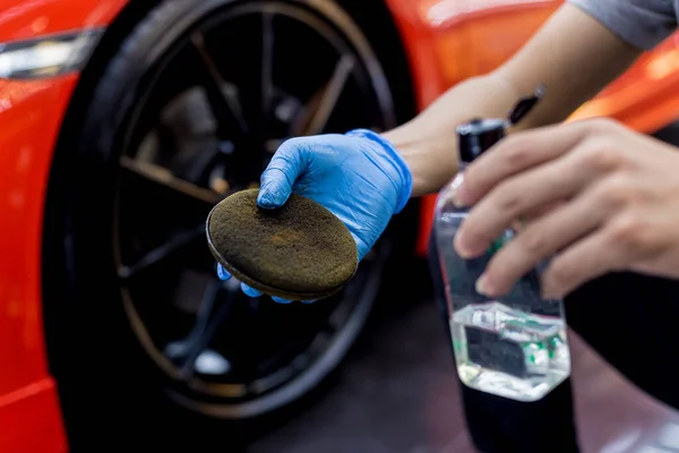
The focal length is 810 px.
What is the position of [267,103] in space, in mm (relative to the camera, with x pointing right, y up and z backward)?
(-117, 199, -1315)

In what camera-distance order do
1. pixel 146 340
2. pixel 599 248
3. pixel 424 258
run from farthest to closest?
1. pixel 424 258
2. pixel 146 340
3. pixel 599 248

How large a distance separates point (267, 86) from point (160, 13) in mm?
230

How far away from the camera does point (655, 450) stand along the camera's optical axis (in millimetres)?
1325

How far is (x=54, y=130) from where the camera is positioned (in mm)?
1056

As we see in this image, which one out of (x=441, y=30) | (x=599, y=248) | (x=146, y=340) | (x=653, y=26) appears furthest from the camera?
(x=441, y=30)

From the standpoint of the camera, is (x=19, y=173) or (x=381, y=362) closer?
(x=19, y=173)

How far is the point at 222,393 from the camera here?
4.43 feet

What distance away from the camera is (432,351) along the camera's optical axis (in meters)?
1.63

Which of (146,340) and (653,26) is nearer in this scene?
(653,26)

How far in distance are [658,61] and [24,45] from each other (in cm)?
142

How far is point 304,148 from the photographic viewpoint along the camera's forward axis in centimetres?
75

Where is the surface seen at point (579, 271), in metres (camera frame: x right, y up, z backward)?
(0.16, -0.03, -0.53)

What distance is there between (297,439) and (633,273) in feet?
2.32

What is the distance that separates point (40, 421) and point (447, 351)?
836mm

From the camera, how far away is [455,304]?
0.92 metres

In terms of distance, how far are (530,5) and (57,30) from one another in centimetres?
93

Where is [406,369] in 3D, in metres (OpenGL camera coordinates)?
(0.13, -0.28, -1.57)

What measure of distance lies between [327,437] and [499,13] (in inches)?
33.4

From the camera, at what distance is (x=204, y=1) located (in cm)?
118

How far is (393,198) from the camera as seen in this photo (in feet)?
2.70

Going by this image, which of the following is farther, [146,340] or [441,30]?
[441,30]

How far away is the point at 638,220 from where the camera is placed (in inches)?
20.1
